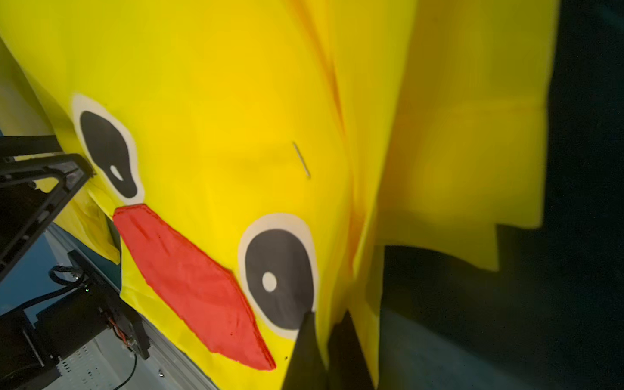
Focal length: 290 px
Which sits further from the lens, the spot at (x=548, y=181) or the spot at (x=270, y=376)?
spot at (x=270, y=376)
Need depth of the spot at (x=196, y=250) from the camera. Answer in inches. Just the number.
6.1
Find the distance between the spot at (x=578, y=36) and the camera. Answer in inches. Just the number.
1.9
Can you tell how far the spot at (x=278, y=373) is from the camera, in inches? Just the number.
6.3
